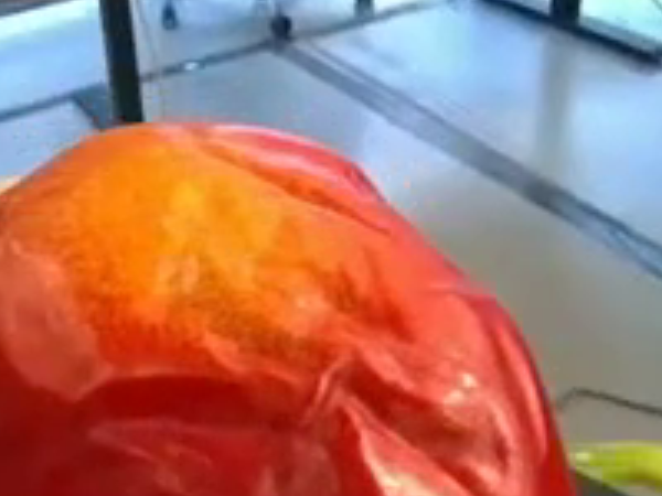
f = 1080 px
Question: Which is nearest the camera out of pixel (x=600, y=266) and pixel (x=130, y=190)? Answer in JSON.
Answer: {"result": "pixel (x=130, y=190)"}

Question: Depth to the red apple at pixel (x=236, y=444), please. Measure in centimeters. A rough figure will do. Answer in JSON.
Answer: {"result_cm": 7}

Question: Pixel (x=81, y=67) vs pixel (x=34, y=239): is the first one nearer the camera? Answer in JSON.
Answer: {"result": false}

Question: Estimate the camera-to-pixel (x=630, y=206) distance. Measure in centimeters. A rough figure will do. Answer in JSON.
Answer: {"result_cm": 245}

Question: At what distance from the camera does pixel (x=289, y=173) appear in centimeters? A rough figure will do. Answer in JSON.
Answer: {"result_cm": 9}

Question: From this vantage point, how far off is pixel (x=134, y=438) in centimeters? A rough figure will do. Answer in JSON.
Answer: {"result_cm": 7}

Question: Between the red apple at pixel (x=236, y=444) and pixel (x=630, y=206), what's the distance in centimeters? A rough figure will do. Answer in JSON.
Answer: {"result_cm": 246}

